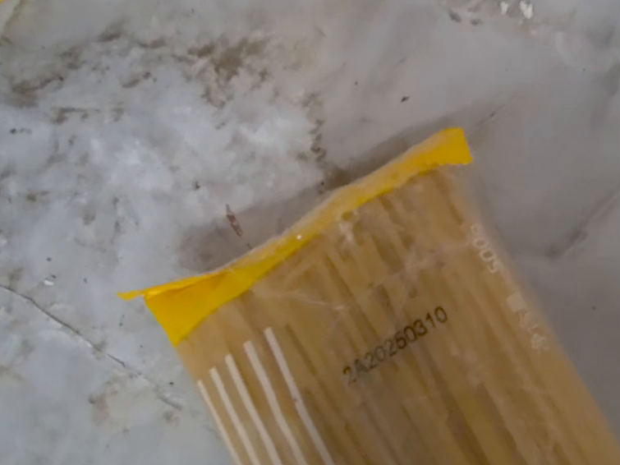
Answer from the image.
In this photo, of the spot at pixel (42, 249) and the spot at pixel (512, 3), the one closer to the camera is the spot at pixel (512, 3).
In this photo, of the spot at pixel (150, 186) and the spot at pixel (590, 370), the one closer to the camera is the spot at pixel (590, 370).
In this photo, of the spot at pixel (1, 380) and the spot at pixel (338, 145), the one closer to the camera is the spot at pixel (338, 145).
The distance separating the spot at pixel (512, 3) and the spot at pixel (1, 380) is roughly 0.182 m.
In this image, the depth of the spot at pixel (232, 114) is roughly 0.178 m.
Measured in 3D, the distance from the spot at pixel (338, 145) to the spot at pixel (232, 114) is 0.034 m.
